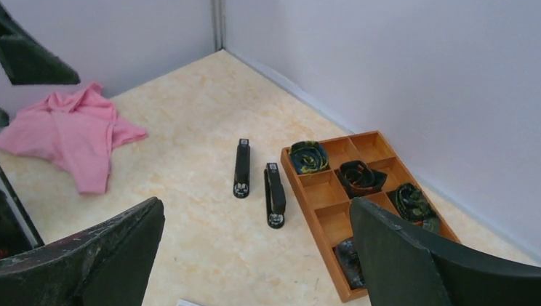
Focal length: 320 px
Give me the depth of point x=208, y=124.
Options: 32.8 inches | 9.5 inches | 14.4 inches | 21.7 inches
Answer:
32.8 inches
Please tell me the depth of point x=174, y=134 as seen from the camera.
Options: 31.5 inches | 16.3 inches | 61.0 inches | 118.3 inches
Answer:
31.5 inches
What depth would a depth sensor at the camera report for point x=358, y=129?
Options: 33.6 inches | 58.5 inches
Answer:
33.6 inches
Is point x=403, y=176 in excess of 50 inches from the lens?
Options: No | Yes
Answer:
No
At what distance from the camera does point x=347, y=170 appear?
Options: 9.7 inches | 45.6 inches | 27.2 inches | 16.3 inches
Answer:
27.2 inches
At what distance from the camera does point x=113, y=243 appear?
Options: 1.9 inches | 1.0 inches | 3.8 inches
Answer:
3.8 inches
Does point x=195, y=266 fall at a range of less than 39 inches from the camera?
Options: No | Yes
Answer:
Yes
